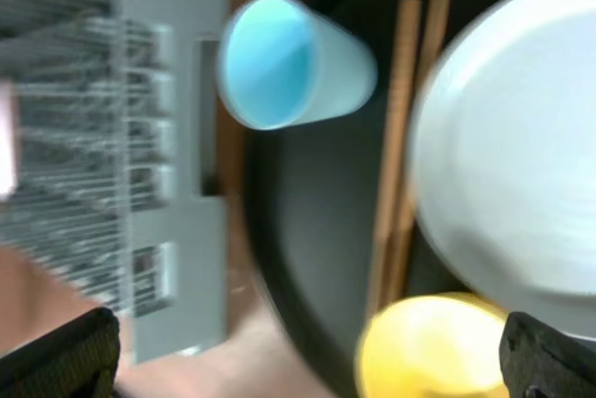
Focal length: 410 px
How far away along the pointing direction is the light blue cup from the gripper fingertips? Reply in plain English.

That'd be 22.7 cm.

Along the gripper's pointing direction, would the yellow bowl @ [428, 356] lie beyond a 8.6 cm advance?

Yes

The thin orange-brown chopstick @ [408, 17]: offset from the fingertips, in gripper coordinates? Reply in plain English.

Move the gripper 6.5 cm right, 5.7 cm up and 22.1 cm forward.

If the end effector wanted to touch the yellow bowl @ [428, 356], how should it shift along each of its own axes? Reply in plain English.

Using the gripper's own axes, the move from the fingertips to the yellow bowl @ [428, 356] is 8.3 cm right, 16.0 cm down and 13.9 cm forward.

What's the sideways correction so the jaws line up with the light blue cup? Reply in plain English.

It's 1.0 cm left.

